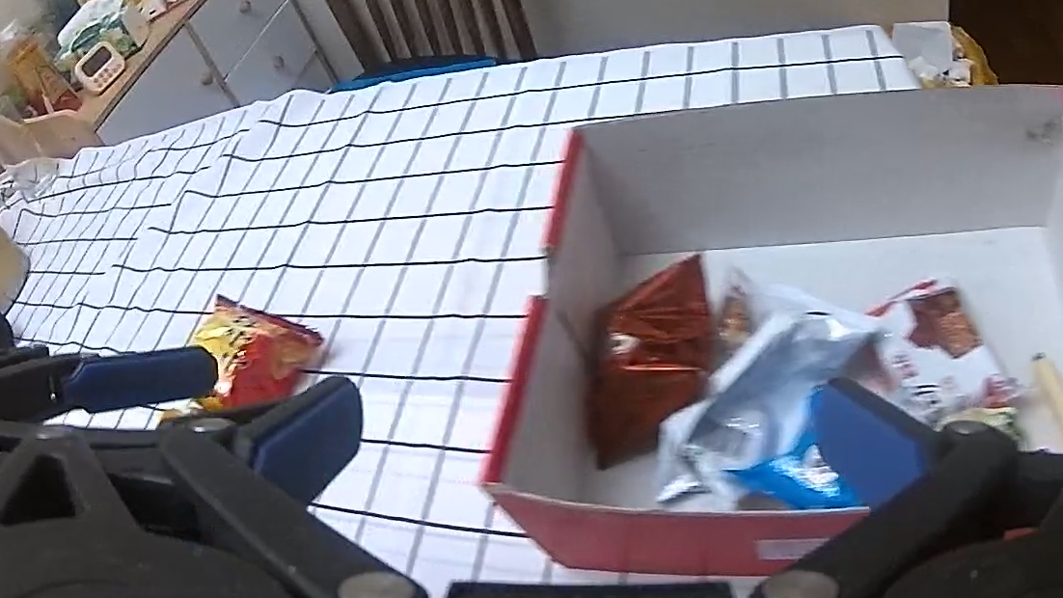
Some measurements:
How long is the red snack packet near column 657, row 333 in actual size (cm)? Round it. around 10 cm
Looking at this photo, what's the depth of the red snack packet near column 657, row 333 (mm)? around 345 mm
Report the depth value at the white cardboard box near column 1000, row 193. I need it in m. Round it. around 0.36 m
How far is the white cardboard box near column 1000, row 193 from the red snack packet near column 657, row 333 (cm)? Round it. around 22 cm
